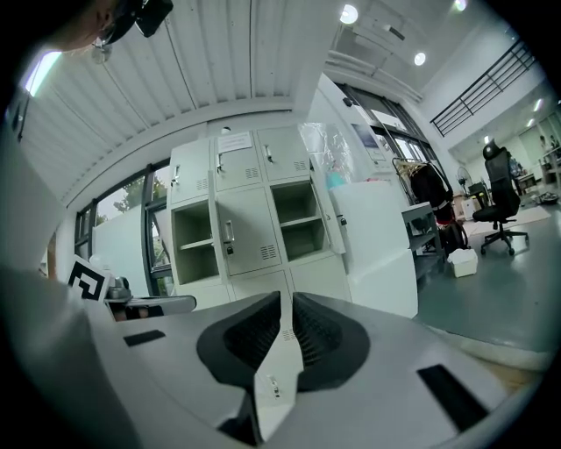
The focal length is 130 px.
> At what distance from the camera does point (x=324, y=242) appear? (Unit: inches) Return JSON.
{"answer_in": 33.8}
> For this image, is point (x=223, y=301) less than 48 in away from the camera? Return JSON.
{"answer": true}
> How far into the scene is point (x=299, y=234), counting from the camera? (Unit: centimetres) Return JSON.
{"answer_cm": 111.2}
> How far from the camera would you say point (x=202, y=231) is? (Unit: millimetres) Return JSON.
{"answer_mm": 987}
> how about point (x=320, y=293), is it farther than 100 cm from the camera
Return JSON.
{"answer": false}
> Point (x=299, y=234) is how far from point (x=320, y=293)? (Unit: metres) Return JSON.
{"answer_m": 0.553}
